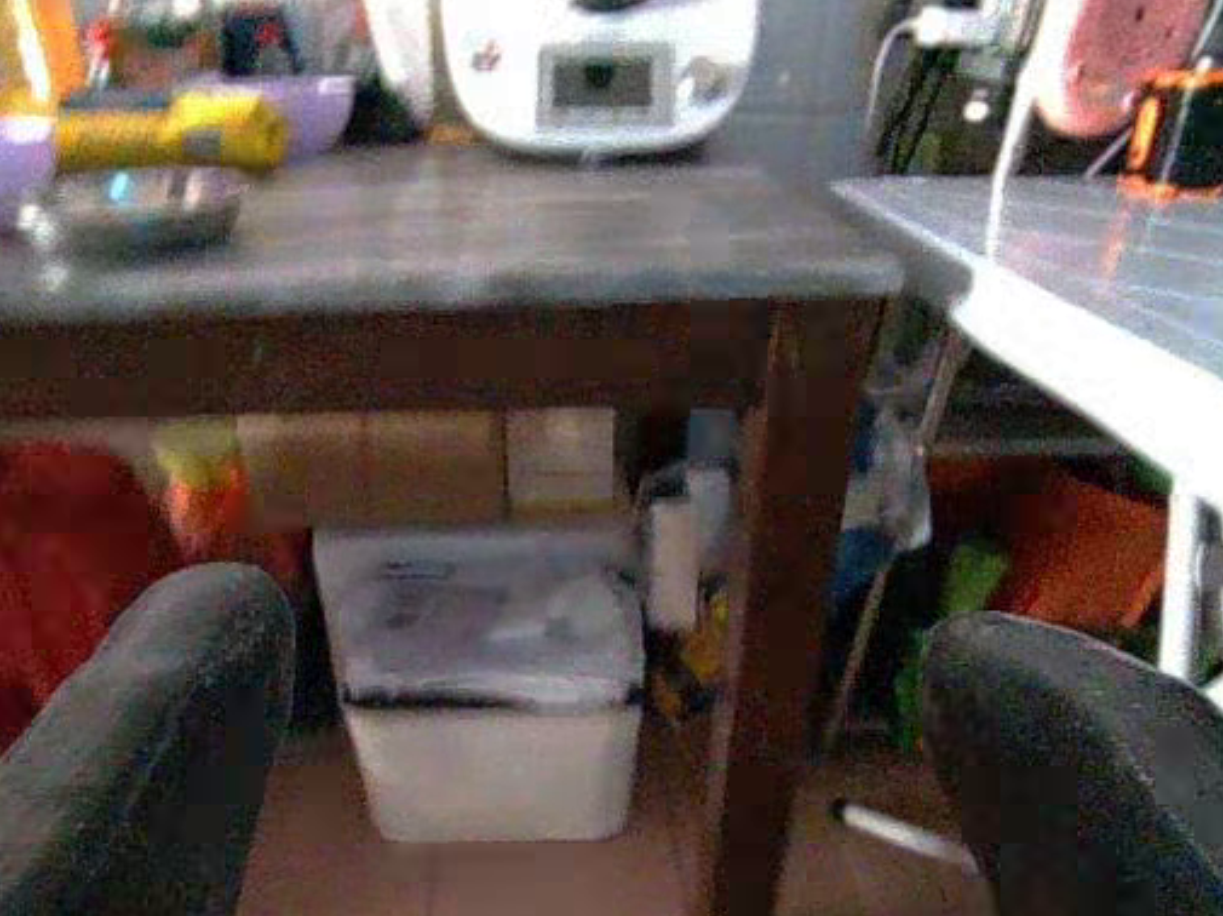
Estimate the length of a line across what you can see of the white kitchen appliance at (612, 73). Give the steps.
Real span: about 26.4 cm
Opposite edges: (451, 73), (747, 73)
Apparent span = 747 - 451 = 296 px
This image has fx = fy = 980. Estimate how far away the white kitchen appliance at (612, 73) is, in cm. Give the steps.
Distance from the camera = focal length * real span / apparent span = 980 * 26.4 / 296 = 87.4 cm
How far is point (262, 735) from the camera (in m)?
0.092
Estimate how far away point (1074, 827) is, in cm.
7.6
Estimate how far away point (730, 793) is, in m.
0.809
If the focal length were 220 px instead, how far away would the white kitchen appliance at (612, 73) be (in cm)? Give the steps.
Distance from the camera = focal length * real span / apparent span = 220 * 26.4 / 296 = 19.6 cm
